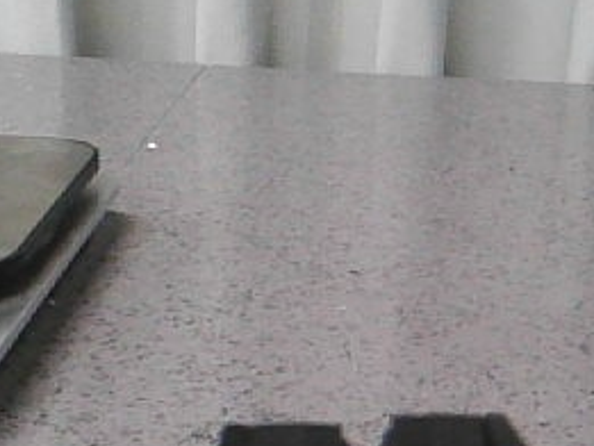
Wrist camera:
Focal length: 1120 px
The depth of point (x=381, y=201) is 21.2 inches.
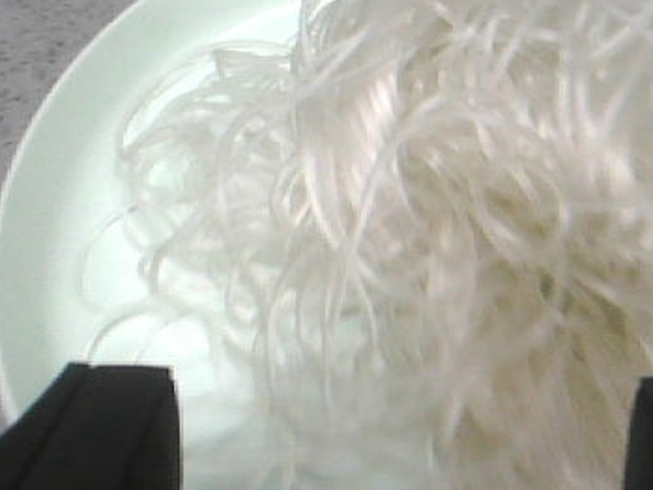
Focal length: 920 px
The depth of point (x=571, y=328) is 6.6 inches.
